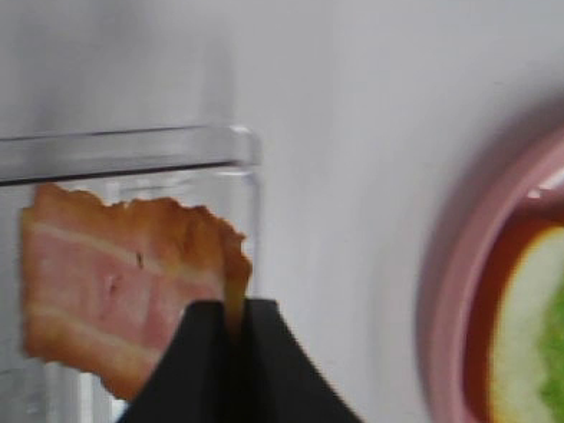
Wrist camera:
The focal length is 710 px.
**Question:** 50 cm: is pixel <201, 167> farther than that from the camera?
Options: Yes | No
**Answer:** No

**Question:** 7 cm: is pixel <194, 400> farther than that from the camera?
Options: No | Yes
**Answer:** Yes

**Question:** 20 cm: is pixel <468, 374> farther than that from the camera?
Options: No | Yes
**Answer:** Yes

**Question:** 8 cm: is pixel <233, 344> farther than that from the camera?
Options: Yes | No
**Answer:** Yes

